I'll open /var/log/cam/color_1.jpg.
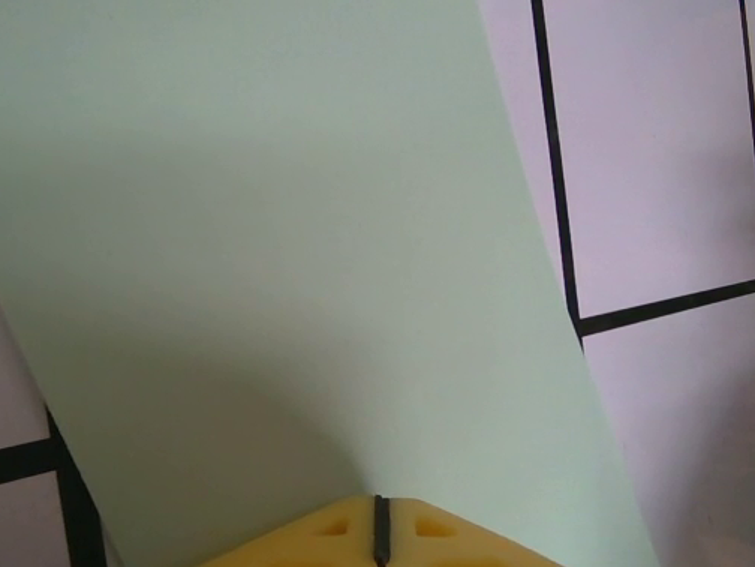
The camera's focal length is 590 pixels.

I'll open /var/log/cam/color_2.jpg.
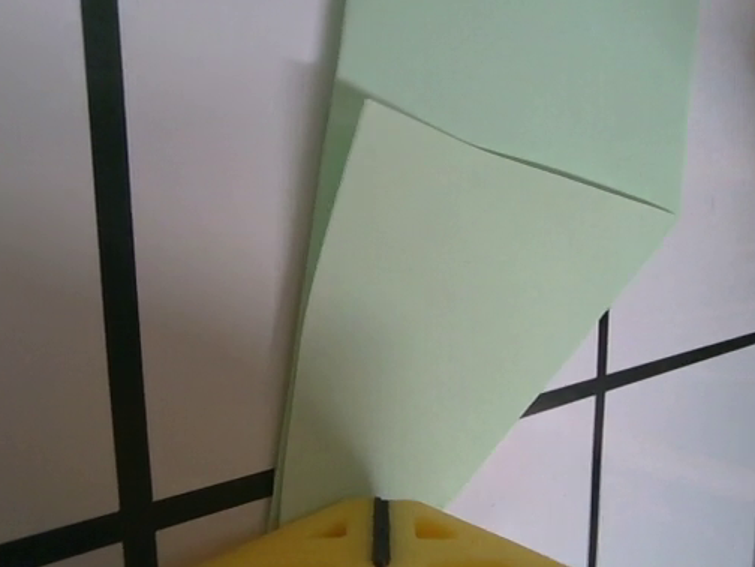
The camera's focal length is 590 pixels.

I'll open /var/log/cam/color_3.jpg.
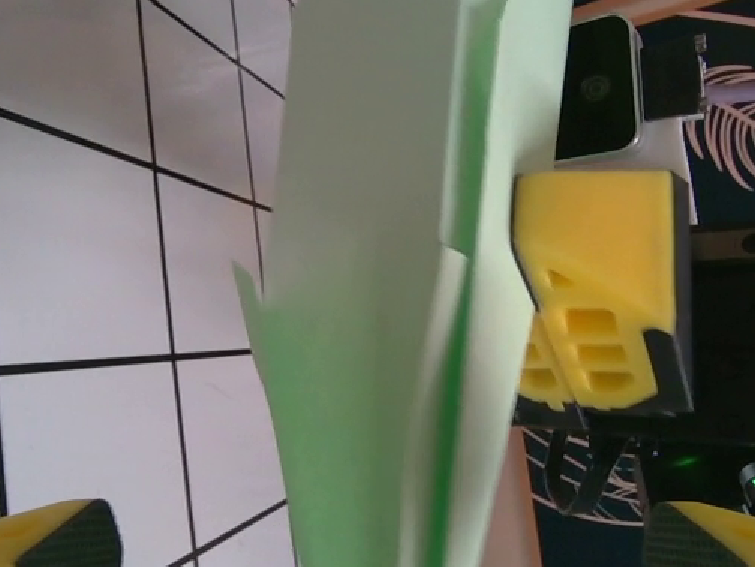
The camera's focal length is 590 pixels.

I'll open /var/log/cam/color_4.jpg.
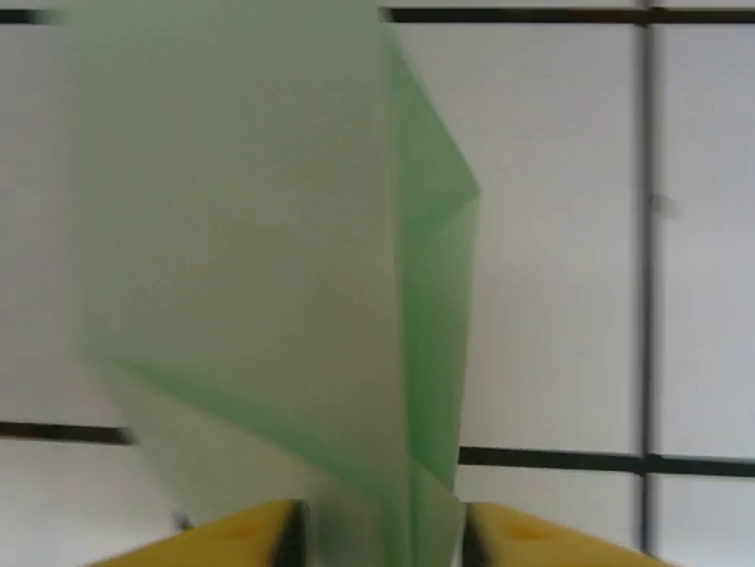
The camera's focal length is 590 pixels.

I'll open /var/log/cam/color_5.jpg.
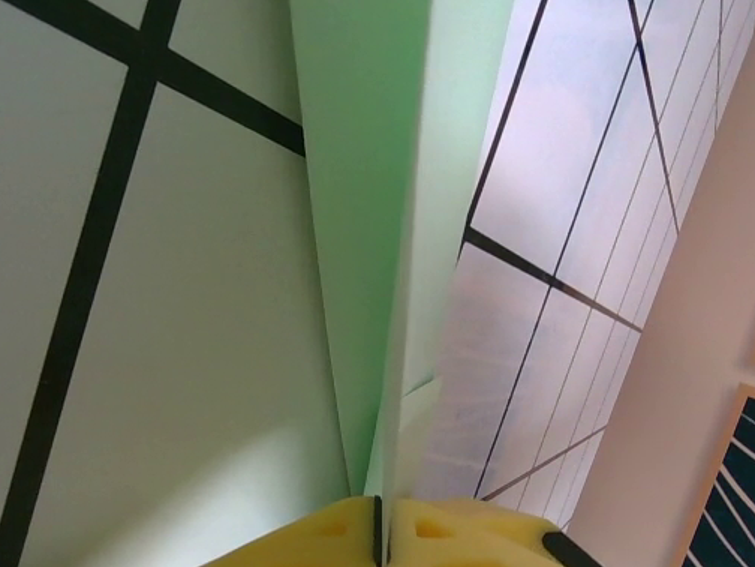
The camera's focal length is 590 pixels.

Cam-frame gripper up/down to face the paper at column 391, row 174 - up
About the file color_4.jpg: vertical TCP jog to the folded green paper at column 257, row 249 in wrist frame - up by 0.026 meters
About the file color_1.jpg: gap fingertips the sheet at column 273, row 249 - 0.047 meters
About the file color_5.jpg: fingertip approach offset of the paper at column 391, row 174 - 0.032 meters
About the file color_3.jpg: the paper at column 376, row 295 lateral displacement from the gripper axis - left by 0.001 meters
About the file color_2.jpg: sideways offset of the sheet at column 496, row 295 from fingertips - right by 0.021 meters
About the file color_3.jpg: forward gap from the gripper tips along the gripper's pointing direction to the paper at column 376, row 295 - 0.021 meters
